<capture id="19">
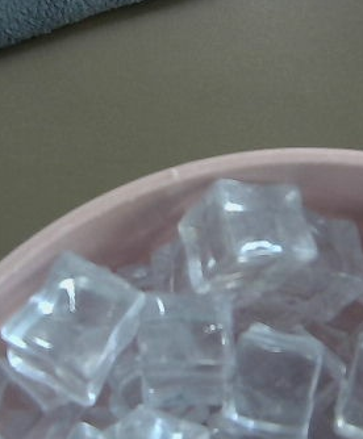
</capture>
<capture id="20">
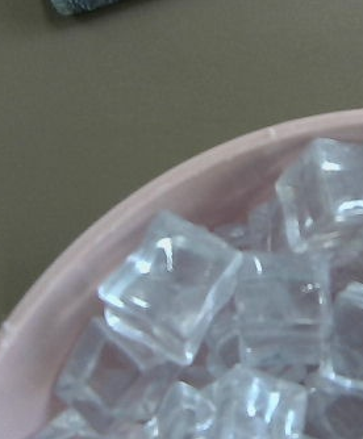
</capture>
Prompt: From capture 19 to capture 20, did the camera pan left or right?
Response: Left.

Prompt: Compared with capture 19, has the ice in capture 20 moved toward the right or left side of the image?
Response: Right.

